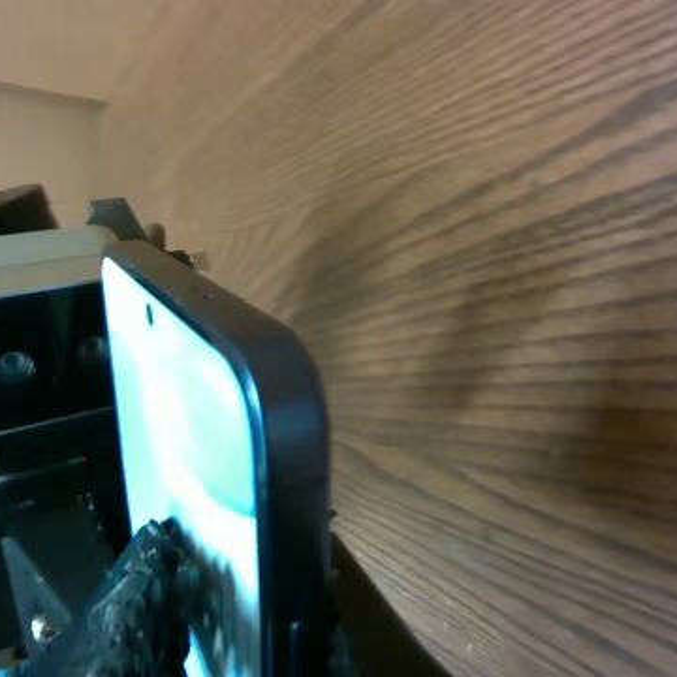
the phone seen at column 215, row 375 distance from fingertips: 1.6 in
